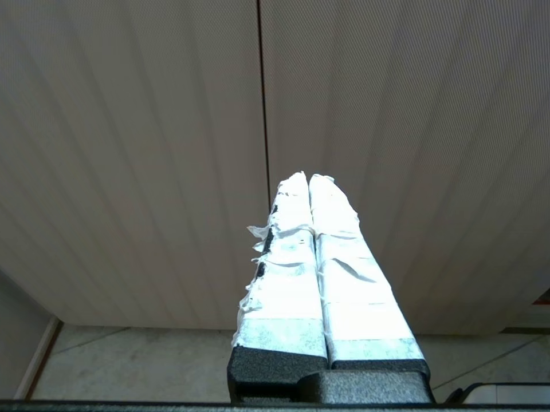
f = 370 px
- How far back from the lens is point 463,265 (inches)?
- 20.3 inches, roughly.
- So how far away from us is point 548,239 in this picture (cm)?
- Its depth is about 46.2 centimeters.
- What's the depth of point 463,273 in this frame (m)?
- 0.532 meters, roughly.
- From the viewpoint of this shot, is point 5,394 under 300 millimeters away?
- No.
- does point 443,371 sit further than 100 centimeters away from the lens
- No.
